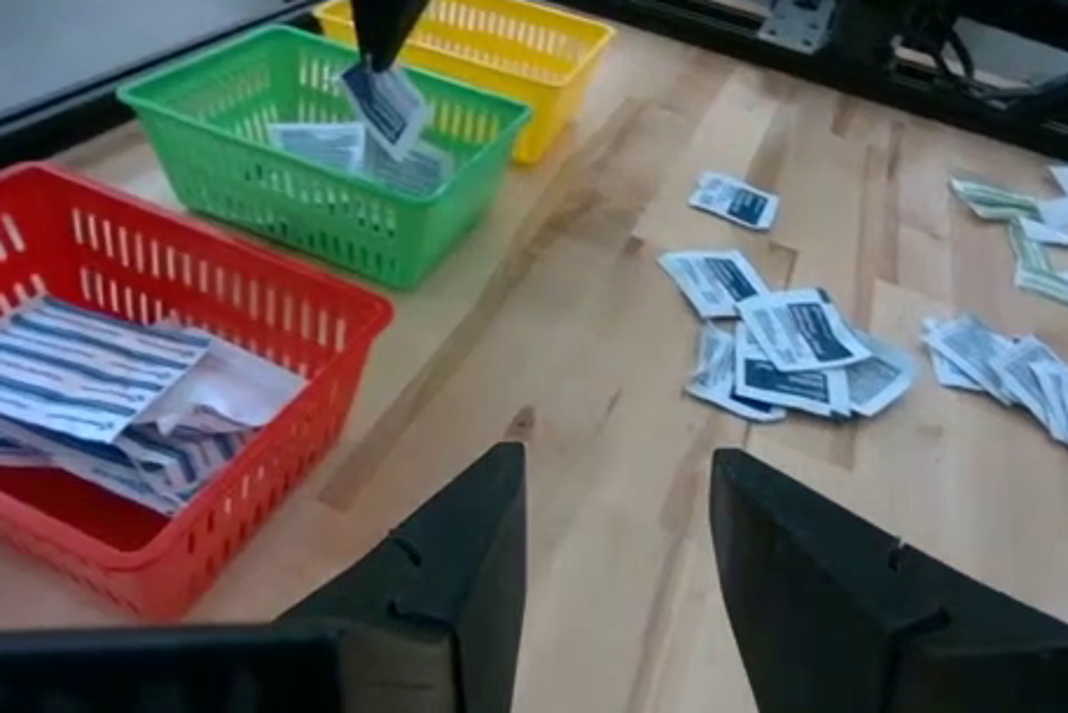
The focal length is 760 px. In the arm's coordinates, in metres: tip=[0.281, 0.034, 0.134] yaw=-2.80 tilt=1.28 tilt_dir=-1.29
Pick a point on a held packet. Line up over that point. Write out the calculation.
Held packet: at (386, 106)
Spot straight below the gripper: below the picture
Offset right in the picture ~ -0.076 m
Offset up in the picture ~ 0.252 m
Picture right, in the arm's axes = (cos(yaw), sin(yaw)) = (cos(-2.80), sin(-2.80)) = (-0.942, -0.335)
Picture up, in the arm's axes = (-sin(yaw), cos(yaw)) = (0.335, -0.942)
Move = offset right * picture right + offset up * picture up = -0.076 * (-0.942, -0.335) + 0.252 * (0.335, -0.942) = (0.156, -0.212) m
Target = tip + move = (0.281, 0.034) + (0.156, -0.212) = (0.437, -0.178) m
Distance to move = sqrt(0.156**2 + (-0.212)**2) = 0.263 m
Lined up before moving (within 0.02 m)? 0.263 >= 0.02, so no
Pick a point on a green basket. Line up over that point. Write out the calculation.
Green basket: at (302, 171)
Spot straight below the gripper: below the picture
Offset right in the picture ~ -0.102 m
Offset up in the picture ~ 0.212 m
Picture right, in the arm's axes = (cos(yaw), sin(yaw)) = (cos(-2.80), sin(-2.80)) = (-0.942, -0.335)
Picture up, in the arm's axes = (-sin(yaw), cos(yaw)) = (0.335, -0.942)
Move = offset right * picture right + offset up * picture up = -0.102 * (-0.942, -0.335) + 0.212 * (0.335, -0.942) = (0.167, -0.166) m
Target = tip + move = (0.281, 0.034) + (0.167, -0.166) = (0.448, -0.132) m
Distance to move = sqrt(0.167**2 + (-0.166)**2) = 0.235 m
Lined up before moving (within 0.02 m)? 0.235 >= 0.02, so no
